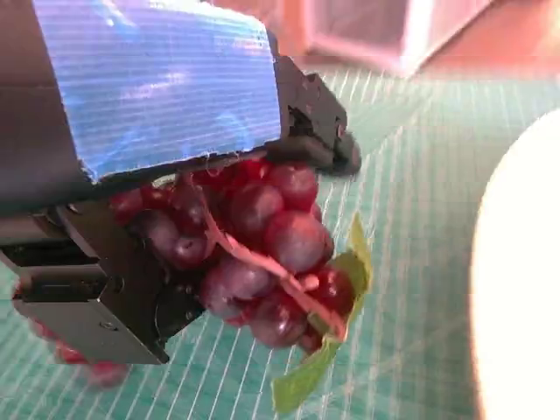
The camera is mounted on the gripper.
Operator: Who's closer to the camera, the grapes seen at [255, 242] or pixel [414, 280]?
Robot: Pretty sure it's the grapes seen at [255, 242].
Operator: Estimate how far from the lens pixel [489, 339] is. Answer in mm.
Robot: Looks like 102 millimeters.
Operator: Find the distance between pixel [180, 353] and the camera. Answer in mm.
Robot: The depth is 170 millimeters.
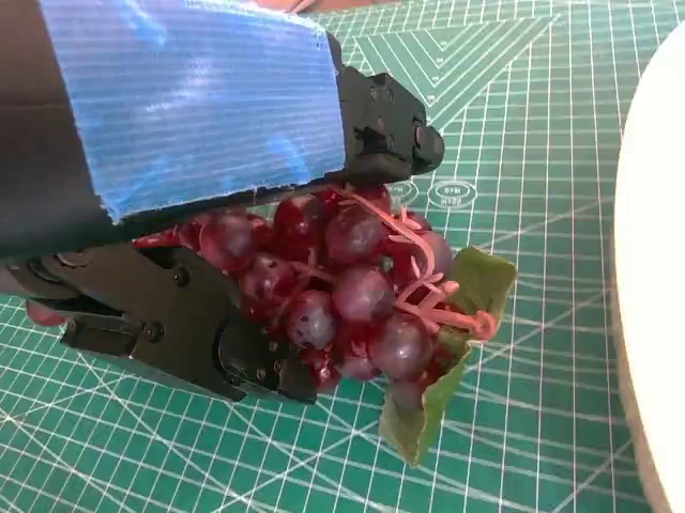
Operator: Who's closer to the camera, the grapes seen at [343, 290] or pixel [608, 315]?
Robot: Pretty sure it's the grapes seen at [343, 290].
Operator: Estimate how far from the lens pixel [383, 305] is. Answer in mm.
Robot: Looks like 114 millimeters.
Operator: Find the distance between pixel [446, 157] and the camera. Answer in mm.
Robot: The depth is 198 millimeters.
